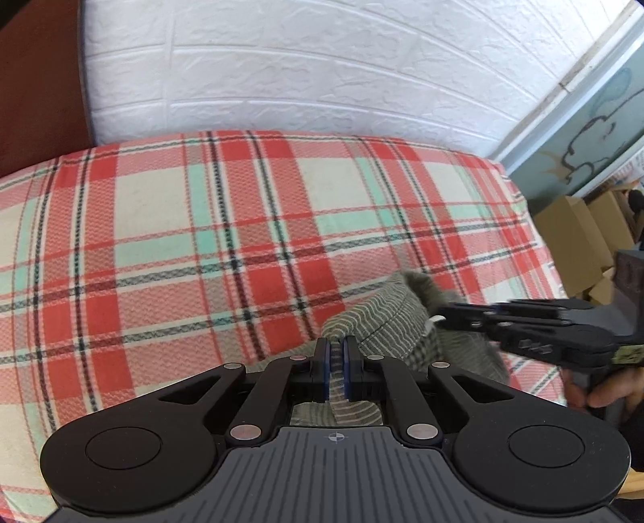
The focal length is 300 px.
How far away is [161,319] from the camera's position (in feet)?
0.726

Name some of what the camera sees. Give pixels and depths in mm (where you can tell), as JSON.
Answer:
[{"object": "olive-green garment", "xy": [387, 318]}, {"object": "white brick-pattern wall", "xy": [322, 73], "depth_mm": 330}]

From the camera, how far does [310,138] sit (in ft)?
1.193

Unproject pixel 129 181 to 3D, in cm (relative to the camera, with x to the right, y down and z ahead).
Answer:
(-21.2, -9.5, 25.1)

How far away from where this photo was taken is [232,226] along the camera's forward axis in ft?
0.915

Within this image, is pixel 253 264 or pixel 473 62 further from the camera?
pixel 473 62

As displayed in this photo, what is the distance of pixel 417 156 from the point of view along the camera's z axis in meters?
0.429

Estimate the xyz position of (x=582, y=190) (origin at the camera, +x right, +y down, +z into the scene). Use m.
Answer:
(1.212, -0.400, 1.044)

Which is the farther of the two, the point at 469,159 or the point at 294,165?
the point at 469,159

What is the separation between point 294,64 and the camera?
0.996ft

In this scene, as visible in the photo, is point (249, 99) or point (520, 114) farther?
point (520, 114)

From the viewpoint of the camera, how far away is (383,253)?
33.0 centimetres

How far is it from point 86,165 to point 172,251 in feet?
0.539

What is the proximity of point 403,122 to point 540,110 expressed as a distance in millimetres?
367

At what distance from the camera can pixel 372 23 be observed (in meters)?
0.271

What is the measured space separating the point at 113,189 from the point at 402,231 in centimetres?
33.1

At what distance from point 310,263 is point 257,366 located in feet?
0.376

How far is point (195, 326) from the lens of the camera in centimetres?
23.2
